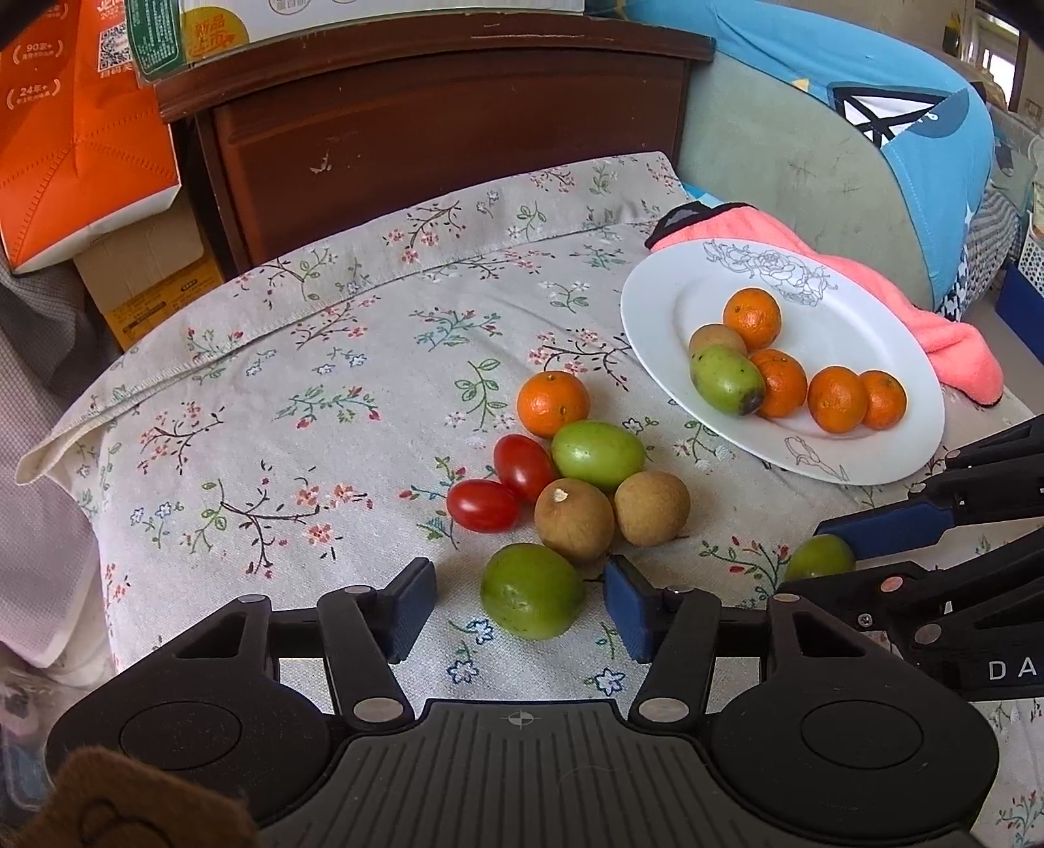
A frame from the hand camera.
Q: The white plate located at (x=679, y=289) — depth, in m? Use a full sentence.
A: From where the picture was taken, the white plate located at (x=679, y=289) is about 0.273 meters away.
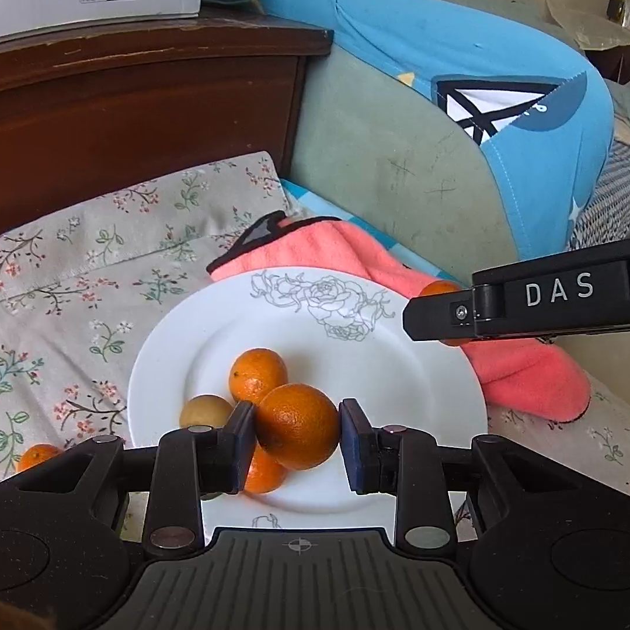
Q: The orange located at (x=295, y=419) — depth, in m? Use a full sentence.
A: From where the picture was taken, the orange located at (x=295, y=419) is about 0.136 meters away.
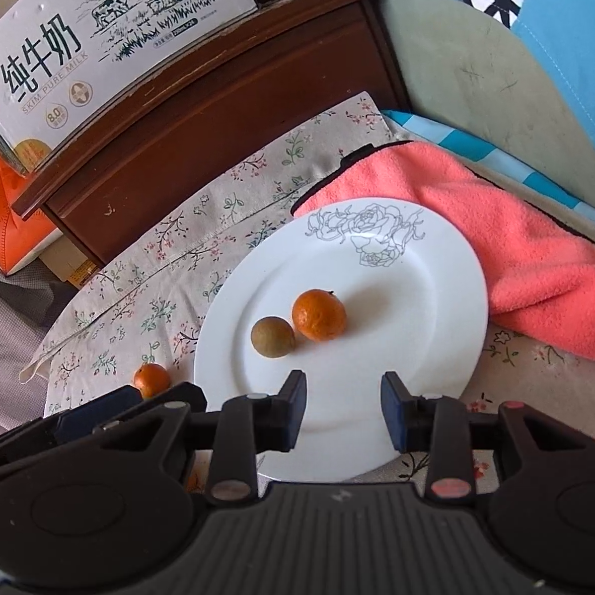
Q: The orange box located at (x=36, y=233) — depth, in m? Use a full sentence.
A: From where the picture was taken, the orange box located at (x=36, y=233) is about 0.421 meters away.
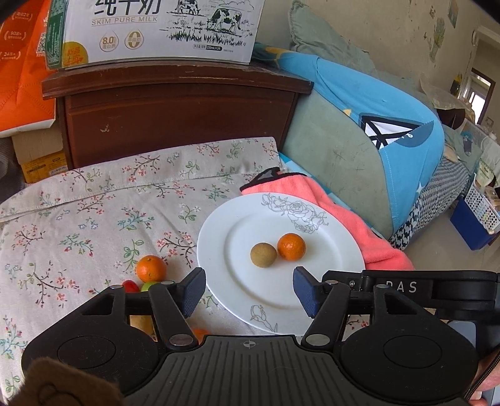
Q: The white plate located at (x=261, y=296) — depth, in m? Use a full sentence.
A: From where the picture was taken, the white plate located at (x=261, y=296) is about 0.228 meters away.
